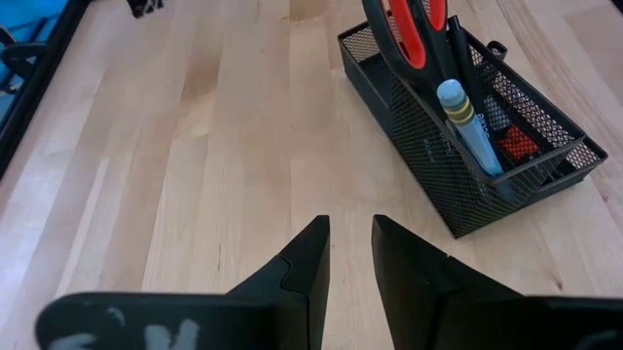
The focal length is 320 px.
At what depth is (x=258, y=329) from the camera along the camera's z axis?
0.036 meters

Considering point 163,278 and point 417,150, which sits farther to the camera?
point 163,278

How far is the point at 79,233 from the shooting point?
31.6 cm

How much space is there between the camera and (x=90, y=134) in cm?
39.0

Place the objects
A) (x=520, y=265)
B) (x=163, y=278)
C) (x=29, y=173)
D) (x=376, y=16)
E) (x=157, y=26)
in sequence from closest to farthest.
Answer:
(x=376, y=16)
(x=520, y=265)
(x=163, y=278)
(x=29, y=173)
(x=157, y=26)

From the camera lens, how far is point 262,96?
35.3cm

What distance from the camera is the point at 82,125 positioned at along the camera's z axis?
0.402 metres

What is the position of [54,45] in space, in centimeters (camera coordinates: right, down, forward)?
(-41.0, -21.1, 49.4)

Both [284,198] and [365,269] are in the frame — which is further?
[284,198]

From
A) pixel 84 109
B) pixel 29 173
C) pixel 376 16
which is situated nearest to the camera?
pixel 376 16

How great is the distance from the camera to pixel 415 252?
76 millimetres

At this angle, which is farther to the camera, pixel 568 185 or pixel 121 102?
pixel 121 102

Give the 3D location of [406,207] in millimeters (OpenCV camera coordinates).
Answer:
(74, 23, 254)

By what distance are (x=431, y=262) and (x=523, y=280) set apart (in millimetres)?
186

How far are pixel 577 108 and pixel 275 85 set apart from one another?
0.284 meters

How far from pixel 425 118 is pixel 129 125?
1.133 feet

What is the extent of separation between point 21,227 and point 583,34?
602 mm

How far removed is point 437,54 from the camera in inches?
7.42

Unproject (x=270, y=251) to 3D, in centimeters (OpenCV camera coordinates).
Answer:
(-3.6, 6.0, 26.1)

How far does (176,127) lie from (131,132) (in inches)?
2.41

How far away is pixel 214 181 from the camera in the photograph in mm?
310

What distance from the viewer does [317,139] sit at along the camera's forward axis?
307 millimetres

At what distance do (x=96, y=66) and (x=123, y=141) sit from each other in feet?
0.591
